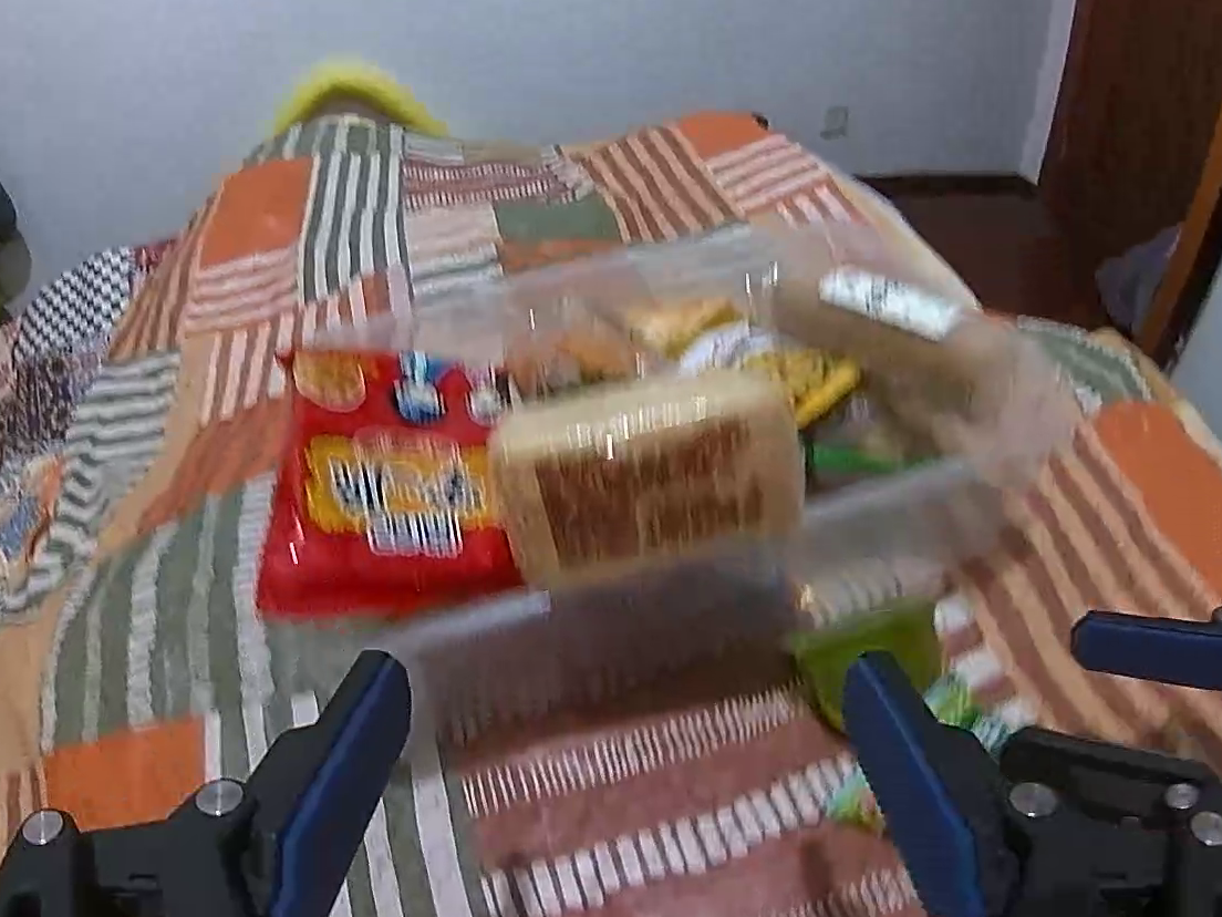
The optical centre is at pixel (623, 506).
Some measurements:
> camera frame is x forward, y right, z up. where is the wrapped tan bread loaf, in inches?
(6.2, 0.2, 0.1)
